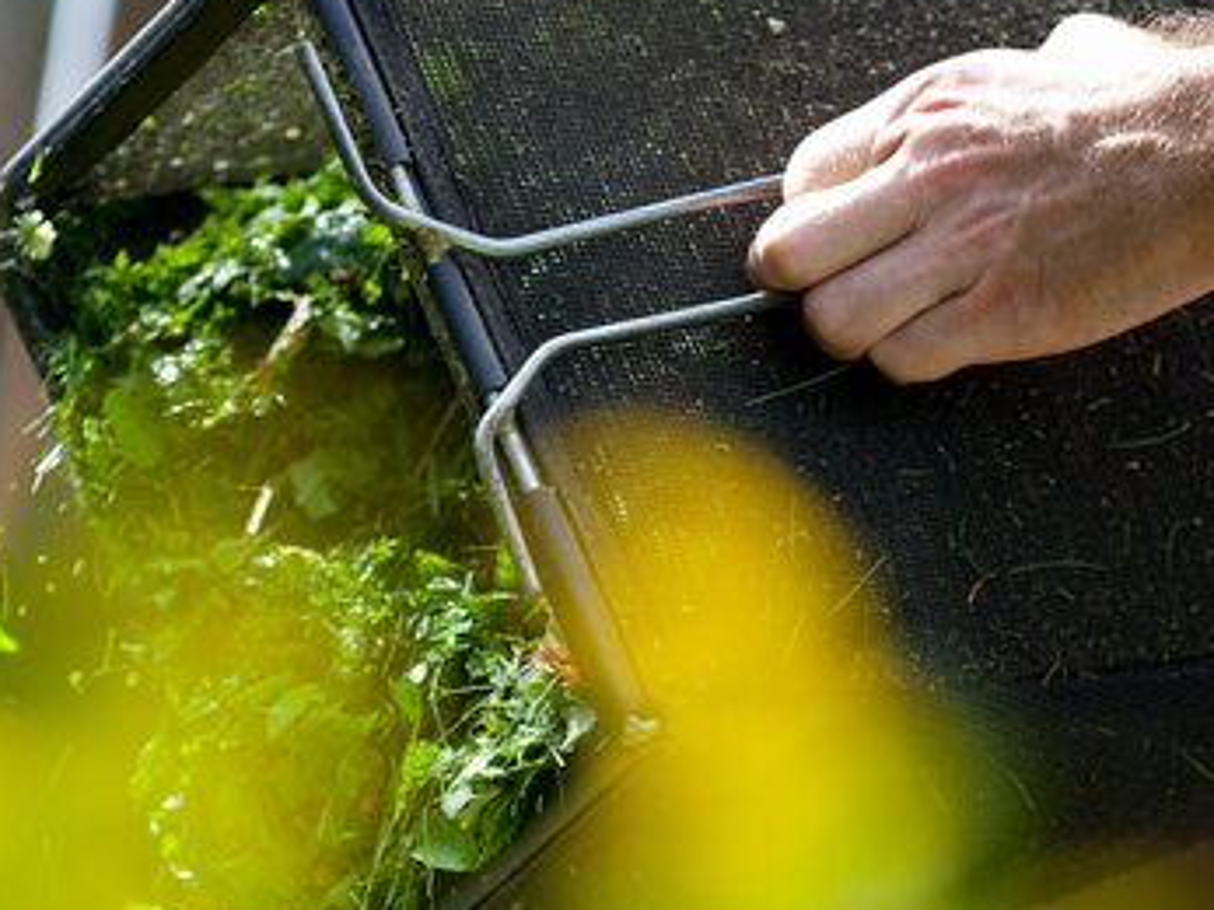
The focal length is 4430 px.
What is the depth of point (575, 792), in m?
1.197
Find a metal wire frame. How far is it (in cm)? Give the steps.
Location: (512, 393)
Opposite edges: (302, 43), (582, 344)
Apparent span = sqrt((582 - 302)^2 + (344 - 43)^2) = 411 px
True span: about 10.9 cm
Distance = focal length * true span / apparent span = 4430 * 10.9 / 411 = 117.5 cm
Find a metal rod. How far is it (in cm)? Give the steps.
Location: (505, 243)
Opposite edges: (334, 148), (774, 197)
Apparent span = sqrt((774 - 334)^2 + (197 - 148)^2) = 443 px
True span: about 12.0 cm
Distance = focal length * true span / apparent span = 4430 * 12.0 / 443 = 120.0 cm
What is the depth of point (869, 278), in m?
1.195
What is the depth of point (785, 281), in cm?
120.7
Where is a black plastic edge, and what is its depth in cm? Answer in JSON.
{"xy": [145, 71], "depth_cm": 133.2}
